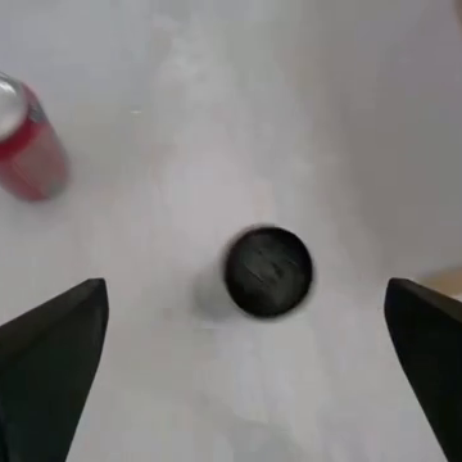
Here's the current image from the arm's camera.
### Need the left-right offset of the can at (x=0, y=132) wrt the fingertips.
Just about 15.0 centimetres left.

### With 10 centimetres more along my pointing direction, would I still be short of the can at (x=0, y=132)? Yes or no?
yes

